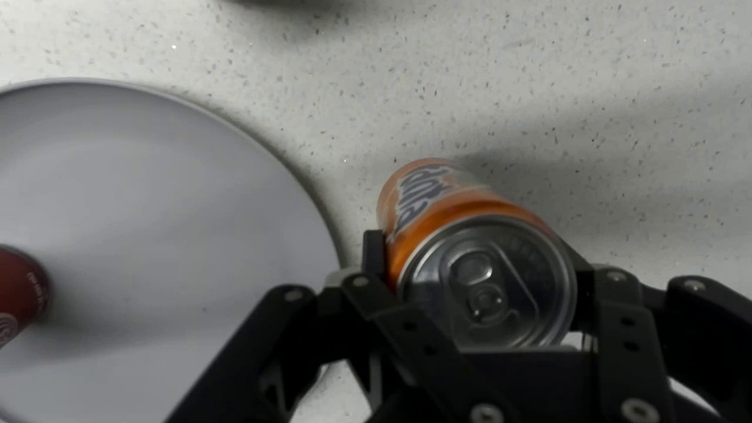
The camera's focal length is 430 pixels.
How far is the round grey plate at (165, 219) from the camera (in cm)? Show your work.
Actual span ≈ 18.6 cm
Opposite edges: (25, 251), (334, 251)
Apparent span = 334 - 25 = 309 px
Depth = focal length * actual span / apparent span = 430 * 18.6 / 309 = 25.9 cm
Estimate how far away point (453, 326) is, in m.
0.140
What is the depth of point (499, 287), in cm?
13.7
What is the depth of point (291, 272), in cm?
27.8
